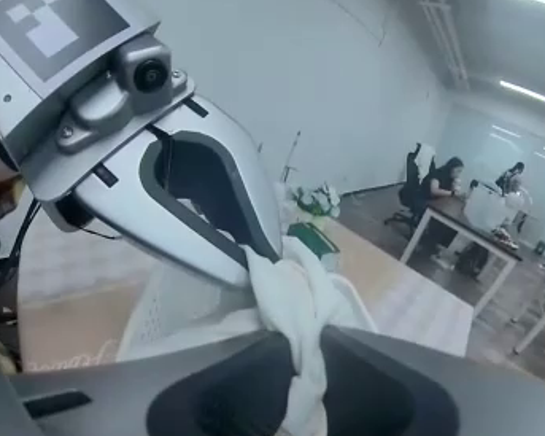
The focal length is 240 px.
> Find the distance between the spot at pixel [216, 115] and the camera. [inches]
Approximately 5.2 in.
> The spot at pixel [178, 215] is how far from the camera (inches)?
4.2 in.
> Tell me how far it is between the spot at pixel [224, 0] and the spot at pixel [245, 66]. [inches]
approx 17.8 in
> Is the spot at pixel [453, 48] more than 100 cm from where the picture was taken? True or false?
true
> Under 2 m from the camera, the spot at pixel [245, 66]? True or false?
true
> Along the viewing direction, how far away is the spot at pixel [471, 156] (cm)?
407.7 cm from the camera.
